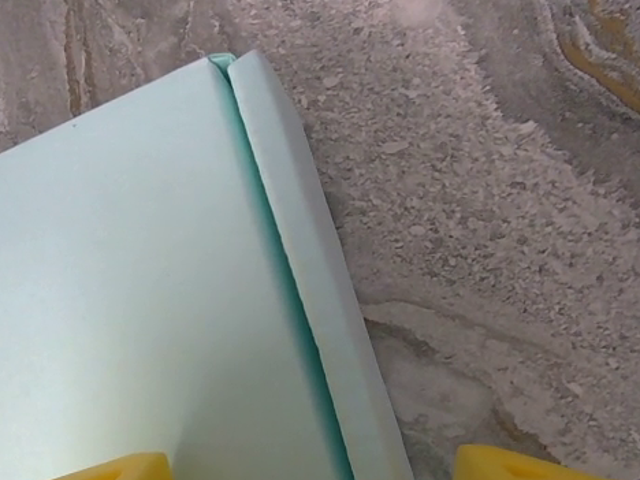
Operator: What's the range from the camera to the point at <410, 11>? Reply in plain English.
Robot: Approximately 130 mm.
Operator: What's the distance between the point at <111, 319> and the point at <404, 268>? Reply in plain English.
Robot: About 66 mm, straight-line.
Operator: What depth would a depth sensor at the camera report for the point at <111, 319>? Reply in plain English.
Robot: Close to 94 mm.
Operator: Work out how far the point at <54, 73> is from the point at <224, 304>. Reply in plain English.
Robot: Just about 106 mm.
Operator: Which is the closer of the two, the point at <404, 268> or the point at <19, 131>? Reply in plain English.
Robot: The point at <404, 268> is closest.
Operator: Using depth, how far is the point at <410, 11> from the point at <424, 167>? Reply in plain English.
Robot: About 38 mm, straight-line.
